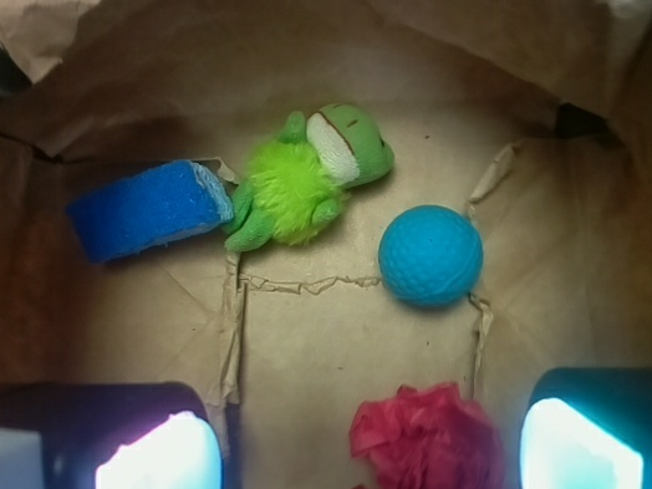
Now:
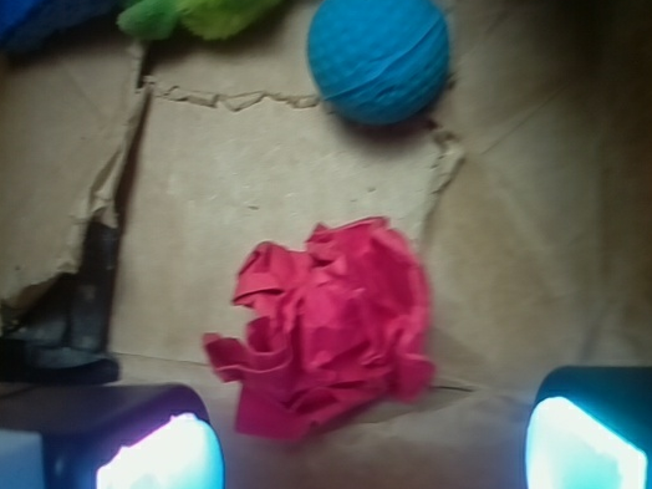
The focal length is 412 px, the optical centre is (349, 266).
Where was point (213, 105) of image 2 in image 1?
[298, 292]
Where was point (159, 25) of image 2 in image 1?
[257, 243]
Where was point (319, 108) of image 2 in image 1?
[380, 286]
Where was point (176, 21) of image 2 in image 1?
[268, 238]
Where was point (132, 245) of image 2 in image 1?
[249, 411]
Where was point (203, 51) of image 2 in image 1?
[282, 250]
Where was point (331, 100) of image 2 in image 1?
[402, 299]
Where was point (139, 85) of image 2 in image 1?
[238, 284]
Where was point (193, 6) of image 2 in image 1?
[287, 231]
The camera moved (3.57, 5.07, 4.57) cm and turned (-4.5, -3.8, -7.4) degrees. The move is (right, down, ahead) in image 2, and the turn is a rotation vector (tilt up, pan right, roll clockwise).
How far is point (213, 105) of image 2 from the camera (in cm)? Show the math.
Match in image 1: (298, 292)
Lens distortion: small
With the camera's turn undone = (298, 292) rotated by (4.5, 3.8, 7.4) degrees = (325, 255)
Shift in y = 255 - 105 = 150 px
Pixels from centre = 255 - 266 = -11 px
Depth = (focal length * move down - pixels from centre * move ahead) / shift = (412 * 5.07 - (-11) * 4.57) / 150 = (2088.84 - (-50.27)) / 150 = 2139.11 / 150 = 14.3 cm
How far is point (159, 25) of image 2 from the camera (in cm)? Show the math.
Match in image 1: (257, 243)
Lens distortion: too large to triangulate
Depth by eye: about 12.7 cm
